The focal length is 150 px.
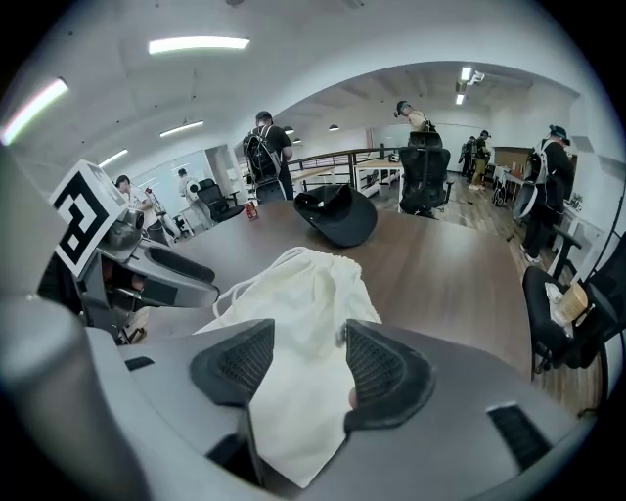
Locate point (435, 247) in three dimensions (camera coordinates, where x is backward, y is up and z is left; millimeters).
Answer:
(-291, 1, -297)

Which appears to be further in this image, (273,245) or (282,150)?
(282,150)

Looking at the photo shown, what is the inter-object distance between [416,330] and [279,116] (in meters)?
4.07

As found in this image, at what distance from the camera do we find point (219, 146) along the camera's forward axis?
391.2 cm

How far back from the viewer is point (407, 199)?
54.76 inches

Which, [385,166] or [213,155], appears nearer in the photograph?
[385,166]

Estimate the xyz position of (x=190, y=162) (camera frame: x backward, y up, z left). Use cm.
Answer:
(-340.7, 262.1, 376.0)

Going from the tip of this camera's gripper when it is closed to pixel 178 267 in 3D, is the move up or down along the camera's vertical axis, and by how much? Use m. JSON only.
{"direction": "up", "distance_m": 0.028}

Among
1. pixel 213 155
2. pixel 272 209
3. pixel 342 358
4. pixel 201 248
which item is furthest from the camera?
pixel 213 155

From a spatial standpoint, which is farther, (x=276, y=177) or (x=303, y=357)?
(x=276, y=177)

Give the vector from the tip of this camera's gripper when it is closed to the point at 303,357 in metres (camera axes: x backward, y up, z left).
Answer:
(-0.056, -0.088, 0.003)

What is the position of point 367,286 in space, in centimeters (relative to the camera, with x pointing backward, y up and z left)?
(-25.3, -7.0, -10.1)

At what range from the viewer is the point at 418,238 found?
0.33 metres

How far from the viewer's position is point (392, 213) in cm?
46.7

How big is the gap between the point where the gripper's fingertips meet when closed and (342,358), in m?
0.11

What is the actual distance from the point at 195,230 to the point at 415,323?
4687mm

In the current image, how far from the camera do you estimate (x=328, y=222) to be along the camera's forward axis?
47.7 cm

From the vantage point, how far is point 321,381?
0.14m

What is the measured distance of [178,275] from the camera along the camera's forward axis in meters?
0.12

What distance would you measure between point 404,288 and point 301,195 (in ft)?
1.34

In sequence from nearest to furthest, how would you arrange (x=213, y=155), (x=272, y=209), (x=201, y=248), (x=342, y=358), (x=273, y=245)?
(x=342, y=358), (x=273, y=245), (x=201, y=248), (x=272, y=209), (x=213, y=155)

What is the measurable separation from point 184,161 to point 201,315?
546.7 cm

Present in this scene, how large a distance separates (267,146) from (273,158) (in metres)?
0.13

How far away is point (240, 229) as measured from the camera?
0.63m

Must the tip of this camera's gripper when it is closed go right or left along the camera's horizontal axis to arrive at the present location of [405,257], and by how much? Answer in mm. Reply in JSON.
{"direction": "right", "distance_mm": 211}

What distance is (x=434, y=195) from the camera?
48.24 inches

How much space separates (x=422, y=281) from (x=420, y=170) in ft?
5.05
